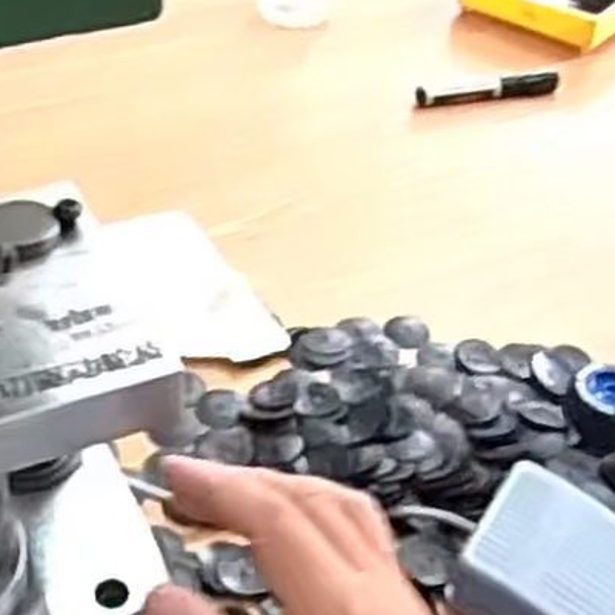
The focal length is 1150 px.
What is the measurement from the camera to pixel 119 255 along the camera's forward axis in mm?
742

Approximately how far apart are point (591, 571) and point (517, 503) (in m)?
0.046

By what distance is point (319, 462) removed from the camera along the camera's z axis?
2.076ft

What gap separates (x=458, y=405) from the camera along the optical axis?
680mm

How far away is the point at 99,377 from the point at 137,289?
0.415 m

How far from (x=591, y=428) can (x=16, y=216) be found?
1.370ft

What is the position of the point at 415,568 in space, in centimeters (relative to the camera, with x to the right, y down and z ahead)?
(5.3, 12.6, 58.3)

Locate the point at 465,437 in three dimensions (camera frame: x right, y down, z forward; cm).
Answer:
(8.9, 7.2, 66.3)

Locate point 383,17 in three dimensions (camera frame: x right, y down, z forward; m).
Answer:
(0.076, -0.291, 1.127)

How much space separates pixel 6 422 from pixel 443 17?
3.019 ft

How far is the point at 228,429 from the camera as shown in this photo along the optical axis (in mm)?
656

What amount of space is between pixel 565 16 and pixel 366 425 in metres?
0.560

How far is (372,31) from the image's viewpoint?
3.701ft

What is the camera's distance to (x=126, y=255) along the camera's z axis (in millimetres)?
746

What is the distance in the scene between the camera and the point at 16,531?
37.6 centimetres

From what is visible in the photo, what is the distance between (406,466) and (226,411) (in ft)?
0.357

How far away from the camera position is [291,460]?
0.633 meters

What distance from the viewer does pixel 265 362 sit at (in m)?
0.705
